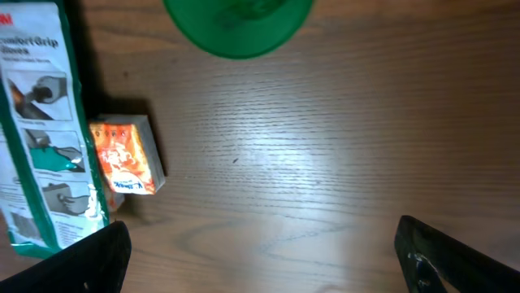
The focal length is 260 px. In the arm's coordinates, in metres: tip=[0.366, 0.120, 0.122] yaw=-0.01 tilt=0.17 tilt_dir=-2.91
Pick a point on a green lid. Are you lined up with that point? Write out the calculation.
Green lid: at (237, 28)
Going straight down, the gripper lands at: (285, 113)
Gap right in the picture ≈ -0.017 m
Gap up in the picture ≈ 0.067 m
Picture right, in the arm's axes = (cos(yaw), sin(yaw)) = (cos(-0.01), sin(-0.01)) = (1.000, -0.010)
Picture up, in the arm's axes = (-sin(yaw), cos(yaw)) = (0.010, 1.000)
Move = gap right · picture right + gap up · picture up = -0.017 · (1.000, -0.010) + 0.067 · (0.010, 1.000) = (-0.016, 0.067) m
Target = tip + move = (0.366, 0.120) + (-0.016, 0.067) = (0.350, 0.187) m
Length of the move = √((-0.016)² + 0.067²) = 0.069 m
Lined up (within 0.02 m)? 0.069 ≥ 0.02, so no
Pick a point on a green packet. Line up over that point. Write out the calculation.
Green packet: at (53, 203)
Going straight down, the gripper lands at: (285, 113)
Gap right in the picture ≈ -0.215 m
Gap up in the picture ≈ -0.089 m
Picture right, in the arm's axes = (cos(yaw), sin(yaw)) = (cos(-0.01), sin(-0.01)) = (1.000, -0.010)
Picture up, in the arm's axes = (-sin(yaw), cos(yaw)) = (0.010, 1.000)
Move = gap right · picture right + gap up · picture up = -0.215 · (1.000, -0.010) + (-0.089) · (0.010, 1.000) = (-0.216, -0.087) m
Target = tip + move = (0.366, 0.120) + (-0.216, -0.087) = (0.150, 0.033) m
Length of the move = √((-0.216)² + (-0.087)²) = 0.233 m
Lined up already (within 0.02 m)? 0.233 ≥ 0.02, so no
